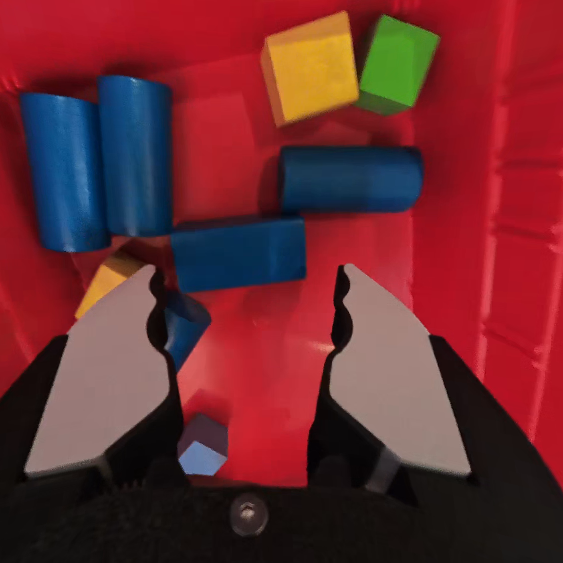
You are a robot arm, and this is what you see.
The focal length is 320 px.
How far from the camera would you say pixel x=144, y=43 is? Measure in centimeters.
It's about 11.7 cm away.
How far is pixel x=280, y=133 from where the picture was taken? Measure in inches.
I'd estimate 6.3 in.
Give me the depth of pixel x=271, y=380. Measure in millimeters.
Depth: 207 mm.
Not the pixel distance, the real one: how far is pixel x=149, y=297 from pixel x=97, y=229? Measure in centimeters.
About 6.0 cm, straight-line.
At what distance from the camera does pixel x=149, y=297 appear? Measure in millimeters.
Roughly 100 mm.
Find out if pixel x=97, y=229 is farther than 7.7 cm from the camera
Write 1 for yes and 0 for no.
1
